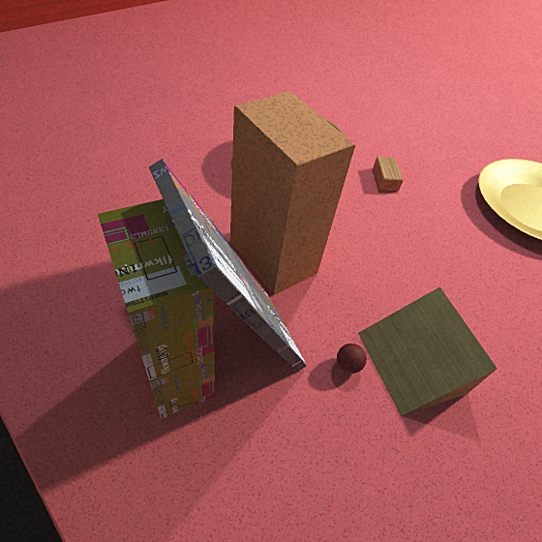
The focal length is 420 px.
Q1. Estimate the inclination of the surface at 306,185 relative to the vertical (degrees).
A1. 0°

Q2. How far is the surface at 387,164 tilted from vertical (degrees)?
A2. 90°

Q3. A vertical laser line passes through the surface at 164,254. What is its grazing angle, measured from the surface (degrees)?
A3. 90°

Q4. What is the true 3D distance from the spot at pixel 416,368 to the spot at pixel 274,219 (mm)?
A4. 209 millimetres

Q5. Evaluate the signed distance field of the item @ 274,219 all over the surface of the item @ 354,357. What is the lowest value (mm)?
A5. 99 millimetres

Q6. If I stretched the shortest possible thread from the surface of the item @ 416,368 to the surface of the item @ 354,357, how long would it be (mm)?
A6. 17 millimetres

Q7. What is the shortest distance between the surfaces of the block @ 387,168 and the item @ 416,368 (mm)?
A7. 223 millimetres

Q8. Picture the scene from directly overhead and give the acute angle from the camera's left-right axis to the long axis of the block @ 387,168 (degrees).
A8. 88°

